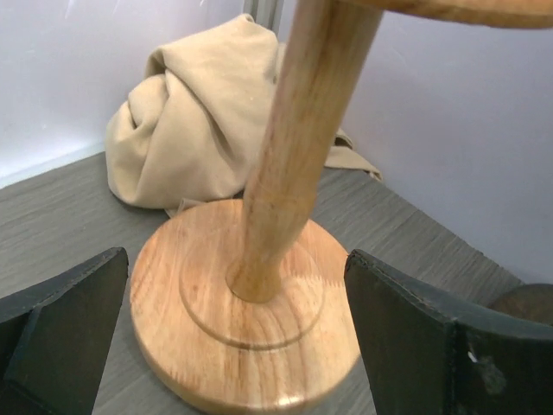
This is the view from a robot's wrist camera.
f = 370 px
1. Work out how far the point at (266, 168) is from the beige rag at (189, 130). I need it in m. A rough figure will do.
Roughly 0.14 m.
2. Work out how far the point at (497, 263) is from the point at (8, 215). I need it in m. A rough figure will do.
Roughly 0.42 m.
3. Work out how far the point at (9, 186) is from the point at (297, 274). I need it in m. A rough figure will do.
Roughly 0.24 m.
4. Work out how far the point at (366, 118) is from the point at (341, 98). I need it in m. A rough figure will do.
Roughly 0.28 m.
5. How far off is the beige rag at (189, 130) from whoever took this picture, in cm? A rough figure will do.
Looks like 28 cm.
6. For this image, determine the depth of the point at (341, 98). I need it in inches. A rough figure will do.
Approximately 5 in.
